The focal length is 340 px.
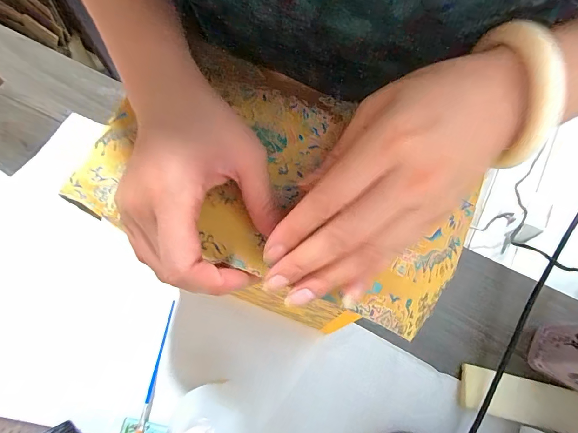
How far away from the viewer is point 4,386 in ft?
1.379

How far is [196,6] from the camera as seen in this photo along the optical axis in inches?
9.34

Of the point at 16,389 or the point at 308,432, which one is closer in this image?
the point at 308,432

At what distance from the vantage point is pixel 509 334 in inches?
16.97

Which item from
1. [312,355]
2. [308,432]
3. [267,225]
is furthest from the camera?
[312,355]

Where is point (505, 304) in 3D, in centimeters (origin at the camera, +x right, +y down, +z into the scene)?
(29.4, 12.0, 44.9)

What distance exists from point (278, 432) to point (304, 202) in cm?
32.9

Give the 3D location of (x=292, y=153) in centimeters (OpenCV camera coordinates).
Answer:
(0.2, -4.5, 24.6)

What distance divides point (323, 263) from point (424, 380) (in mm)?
333

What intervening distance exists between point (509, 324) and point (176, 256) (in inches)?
17.97

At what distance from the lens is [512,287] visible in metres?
0.457

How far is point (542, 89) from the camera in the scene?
6.73 inches

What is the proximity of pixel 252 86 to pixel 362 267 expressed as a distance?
169mm

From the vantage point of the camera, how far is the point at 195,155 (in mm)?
179

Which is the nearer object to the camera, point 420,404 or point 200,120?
point 200,120

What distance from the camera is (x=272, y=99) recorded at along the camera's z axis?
10.34 inches

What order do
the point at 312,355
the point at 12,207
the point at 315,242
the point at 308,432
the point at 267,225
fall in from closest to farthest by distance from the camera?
the point at 315,242 < the point at 267,225 < the point at 308,432 < the point at 312,355 < the point at 12,207

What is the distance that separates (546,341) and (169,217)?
46.7 cm

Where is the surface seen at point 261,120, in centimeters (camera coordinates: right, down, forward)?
(-2.1, -7.2, 25.5)

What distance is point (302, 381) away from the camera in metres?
0.408

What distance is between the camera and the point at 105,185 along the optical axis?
0.233 meters

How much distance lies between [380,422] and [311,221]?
34.0 centimetres

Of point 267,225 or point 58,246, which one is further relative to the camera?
point 58,246
